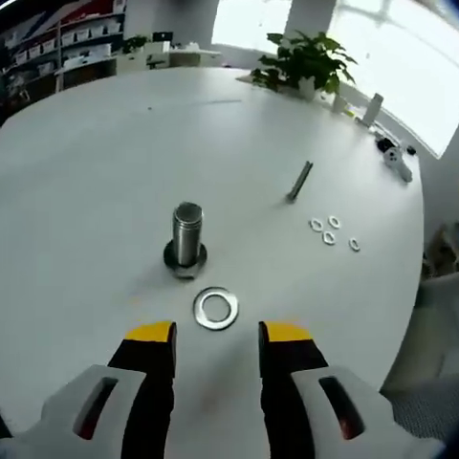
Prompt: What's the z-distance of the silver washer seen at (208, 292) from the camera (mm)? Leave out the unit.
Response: 160

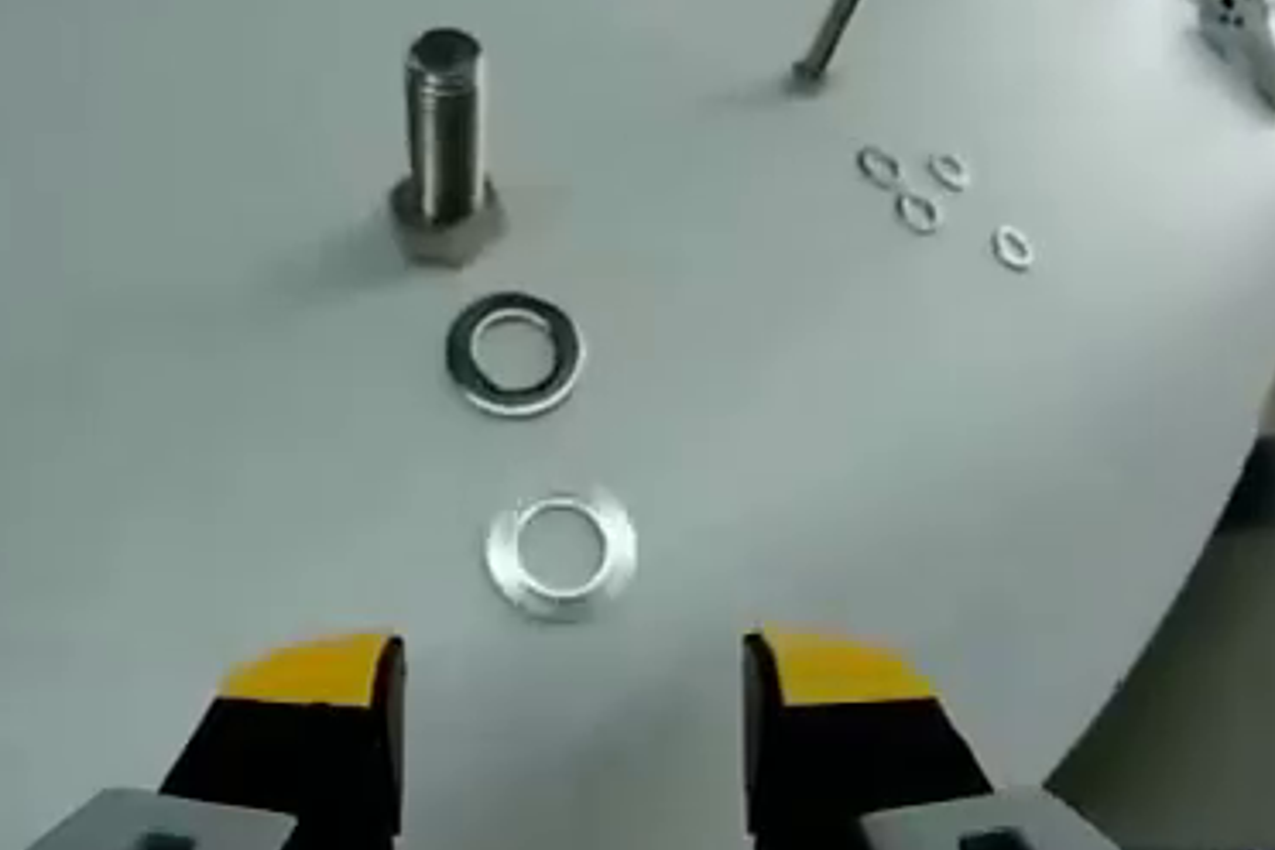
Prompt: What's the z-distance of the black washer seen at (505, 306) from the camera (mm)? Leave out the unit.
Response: 199

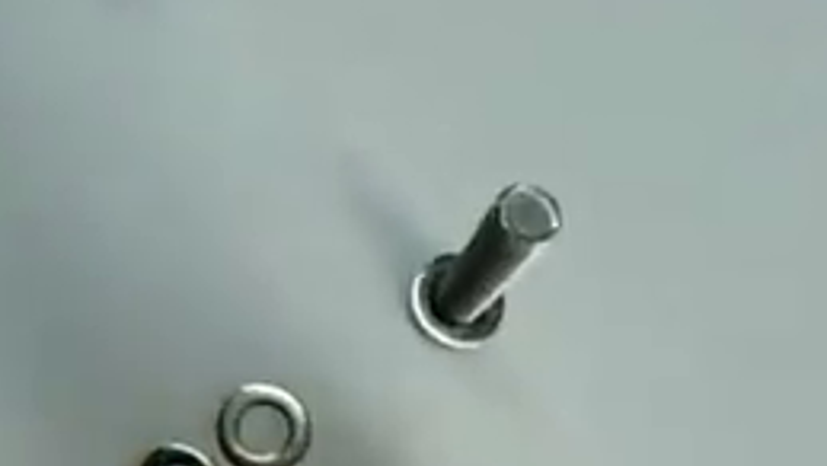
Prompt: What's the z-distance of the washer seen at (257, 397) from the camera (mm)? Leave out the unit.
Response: 136

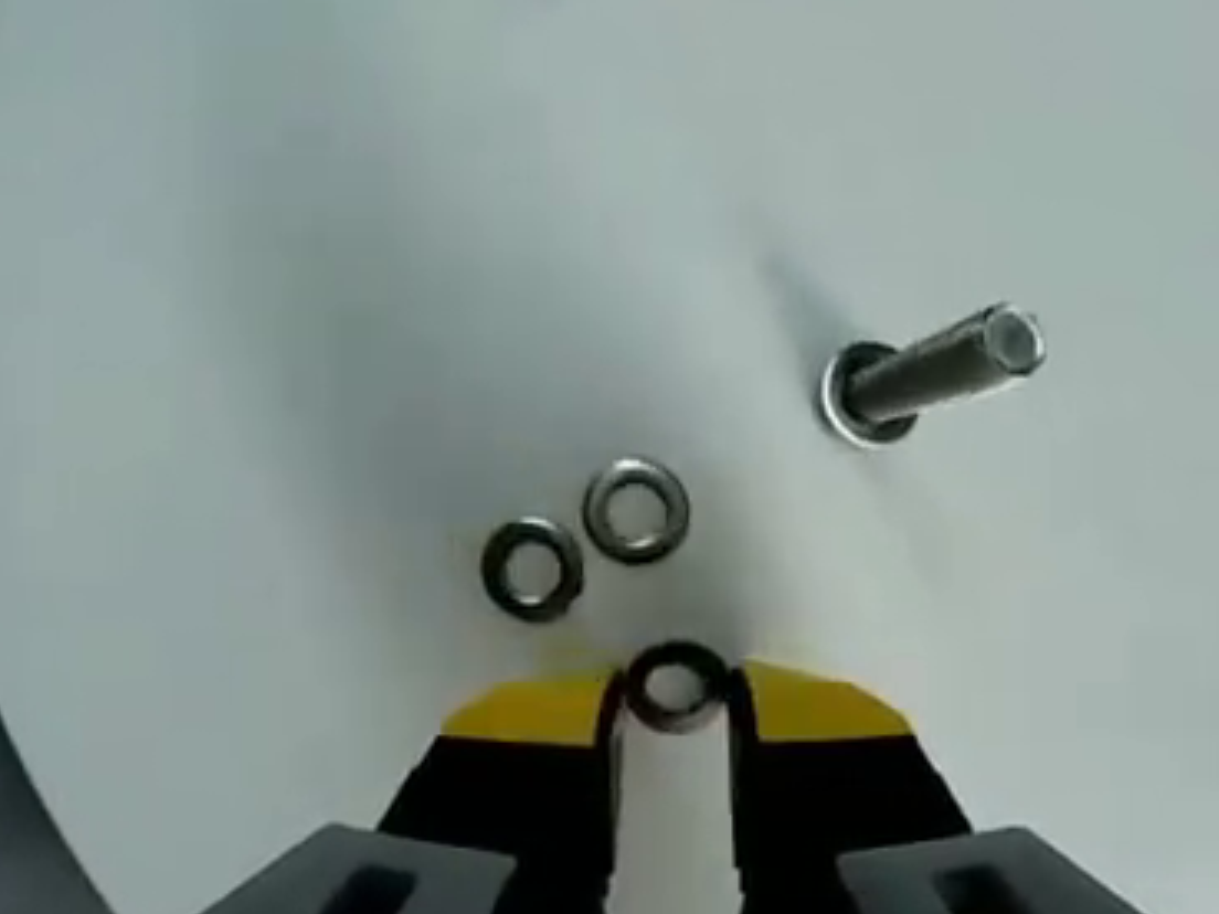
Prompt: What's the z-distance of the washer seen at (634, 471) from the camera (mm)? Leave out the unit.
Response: 125

